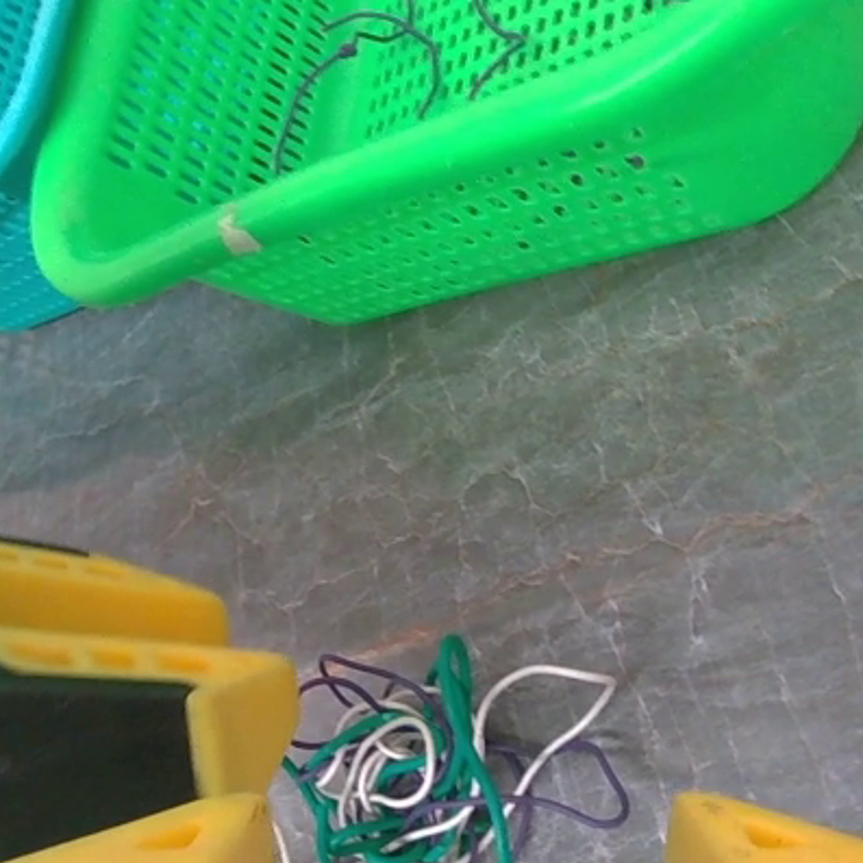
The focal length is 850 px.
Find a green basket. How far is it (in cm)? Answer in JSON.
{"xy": [253, 161], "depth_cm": 31.5}
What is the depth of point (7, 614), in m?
0.177
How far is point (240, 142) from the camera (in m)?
0.313
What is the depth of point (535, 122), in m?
0.149
